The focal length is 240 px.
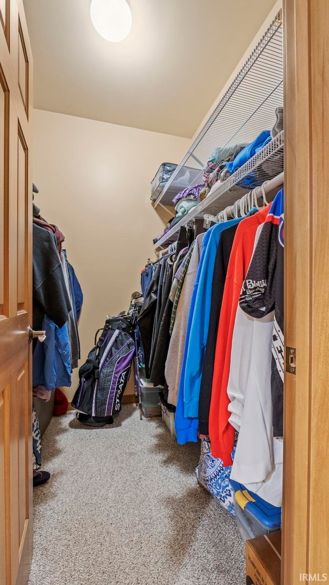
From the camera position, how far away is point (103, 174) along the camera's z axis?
8.15 ft

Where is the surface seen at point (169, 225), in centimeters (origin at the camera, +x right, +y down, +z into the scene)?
(5, -62, 221)

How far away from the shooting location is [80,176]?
242 centimetres

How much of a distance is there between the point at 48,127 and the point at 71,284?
62.0 inches

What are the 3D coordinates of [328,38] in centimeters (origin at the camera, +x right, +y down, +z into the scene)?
(30, -46, 43)

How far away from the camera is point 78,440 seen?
5.64ft

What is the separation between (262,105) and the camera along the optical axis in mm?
1494

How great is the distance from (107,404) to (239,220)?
166 cm

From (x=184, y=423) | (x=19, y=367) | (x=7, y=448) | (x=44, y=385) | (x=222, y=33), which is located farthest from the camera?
(x=222, y=33)

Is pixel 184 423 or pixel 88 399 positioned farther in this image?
pixel 88 399

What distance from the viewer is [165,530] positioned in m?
1.02

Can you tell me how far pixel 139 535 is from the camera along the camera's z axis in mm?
998

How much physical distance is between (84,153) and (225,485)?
287cm

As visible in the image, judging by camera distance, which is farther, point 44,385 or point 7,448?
point 44,385

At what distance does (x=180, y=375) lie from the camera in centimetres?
107

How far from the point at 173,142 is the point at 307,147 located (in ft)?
8.71

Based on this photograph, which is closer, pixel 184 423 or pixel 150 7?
pixel 184 423

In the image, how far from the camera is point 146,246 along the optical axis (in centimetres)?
262

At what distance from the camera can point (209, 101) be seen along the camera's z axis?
86.5 inches

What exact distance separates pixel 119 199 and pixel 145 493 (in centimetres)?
244

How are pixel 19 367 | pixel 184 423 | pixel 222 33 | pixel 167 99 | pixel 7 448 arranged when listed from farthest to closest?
pixel 167 99, pixel 222 33, pixel 184 423, pixel 19 367, pixel 7 448

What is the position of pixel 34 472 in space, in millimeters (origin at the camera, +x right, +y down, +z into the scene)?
(-713, 986, 1306)

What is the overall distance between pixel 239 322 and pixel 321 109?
1.84ft
